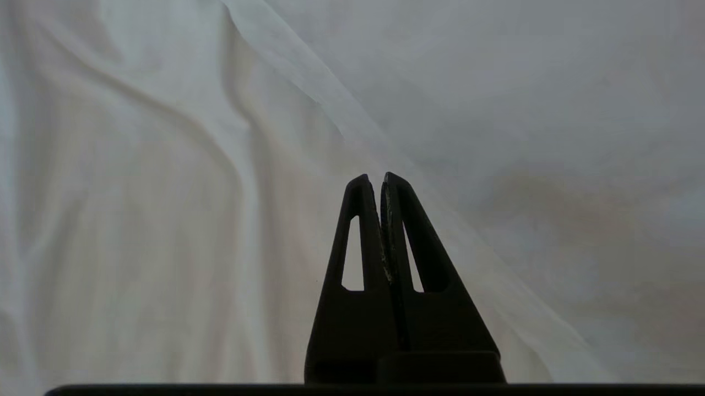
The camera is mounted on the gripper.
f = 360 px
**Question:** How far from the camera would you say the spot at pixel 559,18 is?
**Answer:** 280 mm

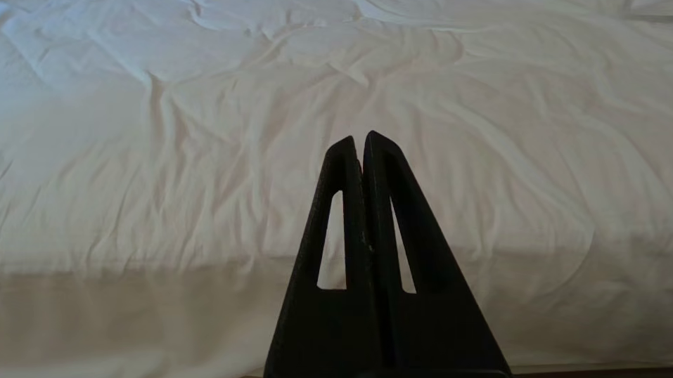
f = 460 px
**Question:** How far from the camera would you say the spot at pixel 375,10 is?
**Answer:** 791 mm

